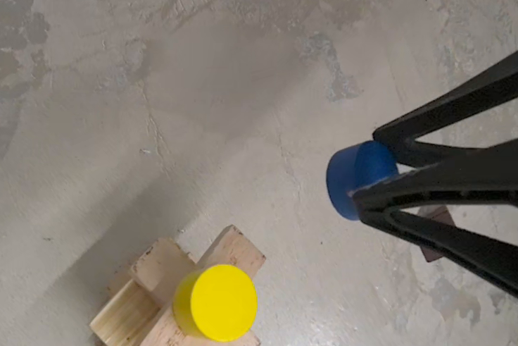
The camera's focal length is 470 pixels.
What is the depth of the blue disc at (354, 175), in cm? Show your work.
Physical size ≈ 3.1 cm
Opposite edges: (332, 202), (381, 144)
Size in the image = √((381 − 332)² + (202 − 144)²) = 76 px
Depth = focal length × physical size ÷ size in the image = 470 × 3.1 ÷ 76 = 19.2 cm
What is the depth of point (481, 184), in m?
0.139
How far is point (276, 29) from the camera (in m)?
0.358
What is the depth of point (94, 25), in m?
0.311
